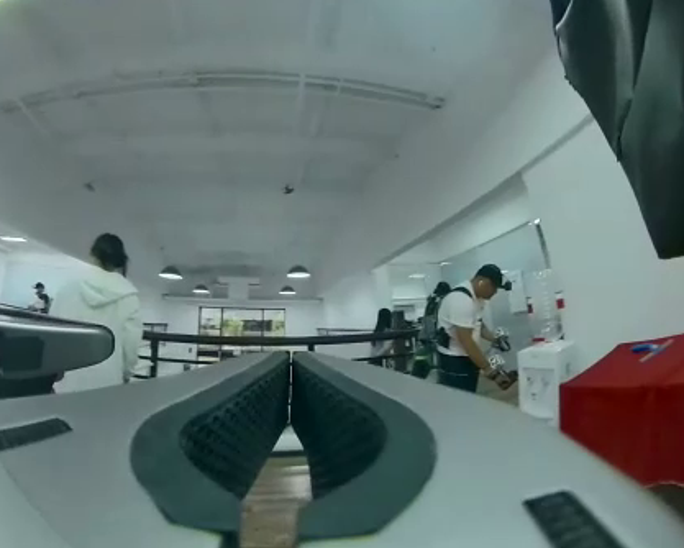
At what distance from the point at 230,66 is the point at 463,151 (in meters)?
2.506

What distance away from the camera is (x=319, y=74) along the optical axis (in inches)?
77.40

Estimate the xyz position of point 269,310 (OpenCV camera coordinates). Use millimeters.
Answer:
(-1668, 897, 5694)

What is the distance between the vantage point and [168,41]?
4.044 ft

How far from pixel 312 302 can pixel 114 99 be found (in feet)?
17.925

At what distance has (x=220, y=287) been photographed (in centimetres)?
560.1

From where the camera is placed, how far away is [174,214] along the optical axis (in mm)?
3949

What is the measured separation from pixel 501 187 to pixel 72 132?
499.8cm

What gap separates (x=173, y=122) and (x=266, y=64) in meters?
1.351

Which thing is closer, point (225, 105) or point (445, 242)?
point (225, 105)

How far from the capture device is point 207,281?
551.3cm

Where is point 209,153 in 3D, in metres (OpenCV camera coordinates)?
(-1.748, -1.600, 2.751)

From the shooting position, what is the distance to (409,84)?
2204 mm

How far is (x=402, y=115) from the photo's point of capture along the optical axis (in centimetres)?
275.4

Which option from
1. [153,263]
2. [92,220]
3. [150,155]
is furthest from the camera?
[153,263]

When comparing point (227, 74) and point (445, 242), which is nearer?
point (227, 74)

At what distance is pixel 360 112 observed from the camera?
8.564 ft

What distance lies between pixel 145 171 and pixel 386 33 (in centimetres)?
361.7

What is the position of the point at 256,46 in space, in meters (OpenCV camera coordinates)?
(-0.672, -1.992, 1.552)

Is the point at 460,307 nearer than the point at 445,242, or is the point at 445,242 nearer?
the point at 460,307

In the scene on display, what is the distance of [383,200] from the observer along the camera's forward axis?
13.283 feet

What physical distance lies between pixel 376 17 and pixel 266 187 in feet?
9.370

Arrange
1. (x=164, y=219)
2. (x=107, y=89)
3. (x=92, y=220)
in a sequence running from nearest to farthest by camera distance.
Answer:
(x=107, y=89) → (x=92, y=220) → (x=164, y=219)
